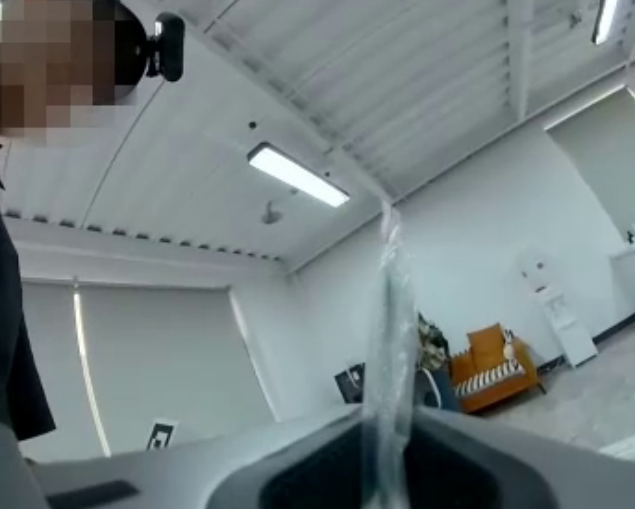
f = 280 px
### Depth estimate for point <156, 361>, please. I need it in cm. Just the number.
249.6

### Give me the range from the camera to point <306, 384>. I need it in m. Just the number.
3.470

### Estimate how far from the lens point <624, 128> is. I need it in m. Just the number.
2.047

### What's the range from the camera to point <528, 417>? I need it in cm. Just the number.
164.2

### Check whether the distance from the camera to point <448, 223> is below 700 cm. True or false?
True

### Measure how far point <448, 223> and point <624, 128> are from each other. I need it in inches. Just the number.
109.1

